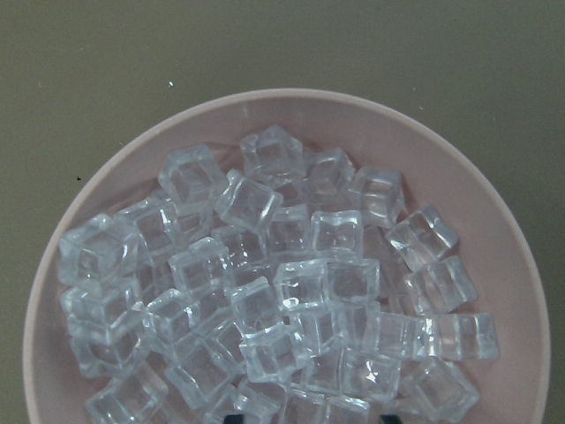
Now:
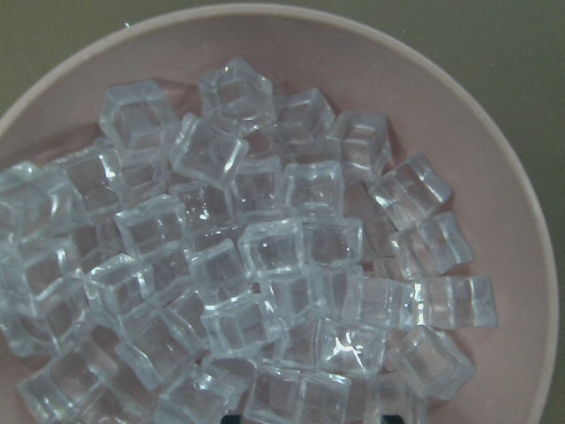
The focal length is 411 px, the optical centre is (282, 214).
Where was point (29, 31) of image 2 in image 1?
[86, 88]
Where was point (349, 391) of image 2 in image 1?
[368, 414]
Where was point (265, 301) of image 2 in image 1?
[295, 332]
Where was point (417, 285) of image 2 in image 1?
[428, 320]
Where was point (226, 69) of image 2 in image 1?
[264, 134]
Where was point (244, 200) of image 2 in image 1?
[277, 242]
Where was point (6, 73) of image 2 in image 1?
[65, 125]
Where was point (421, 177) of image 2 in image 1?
[431, 225]
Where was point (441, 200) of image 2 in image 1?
[449, 246]
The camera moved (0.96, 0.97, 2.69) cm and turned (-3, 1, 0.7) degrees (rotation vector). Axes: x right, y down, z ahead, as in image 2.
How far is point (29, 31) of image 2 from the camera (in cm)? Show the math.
Match in image 1: (86, 88)
Lens distortion: small
Without the rotation = (86, 88) rotated by (3, -1, -0.7) degrees = (72, 65)
Disparity in x = 72 - 29 = 43 px
Pixels from centre = 72 - 282 = -210 px
Depth = (focal length * move right - pixels from centre * move ahead) / disparity = (411 * 0.96 - (-210) * 2.69) / 43 = (394.56 - (-564.9)) / 43 = 959.46 / 43 = 22.3 cm
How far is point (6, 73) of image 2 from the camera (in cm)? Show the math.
Match in image 1: (65, 125)
Lens distortion: small
Without the rotation = (65, 125) rotated by (3, -1, -0.7) degrees = (52, 104)
Disparity in x = 52 - 6 = 46 px
Pixels from centre = 52 - 282 = -230 px
Depth = (focal length * move right - pixels from centre * move ahead) / disparity = (411 * 0.96 - (-230) * 2.69) / 46 = (394.56 - (-618.7)) / 46 = 1013.26 / 46 = 22.0 cm
